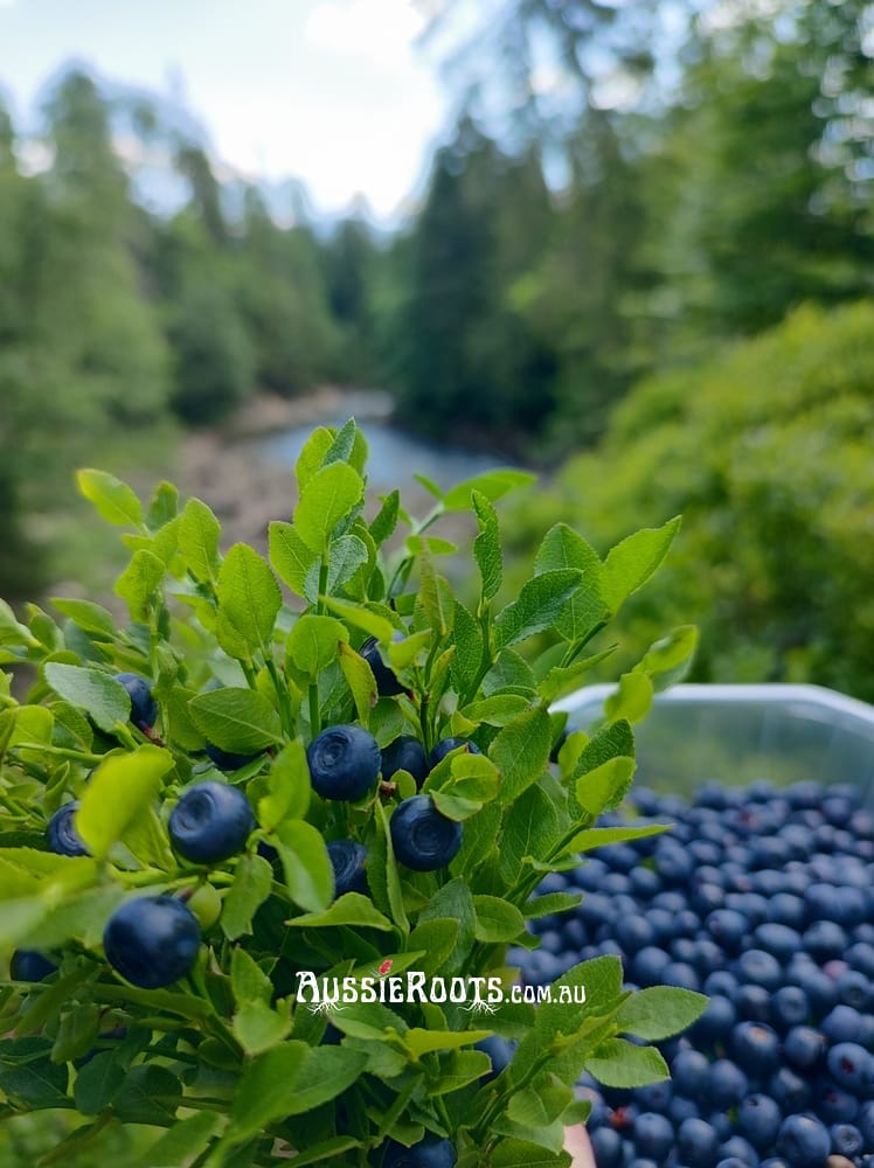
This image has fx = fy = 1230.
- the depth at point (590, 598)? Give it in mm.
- 145 mm or so.
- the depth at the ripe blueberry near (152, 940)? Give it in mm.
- 112 mm or so.
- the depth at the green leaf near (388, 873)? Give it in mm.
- 130 mm or so.
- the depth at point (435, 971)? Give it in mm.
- 134 mm or so.
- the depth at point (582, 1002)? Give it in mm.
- 139 mm or so.
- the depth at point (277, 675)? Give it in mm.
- 140 mm or so.
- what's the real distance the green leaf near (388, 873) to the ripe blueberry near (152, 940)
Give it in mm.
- Just about 27 mm.
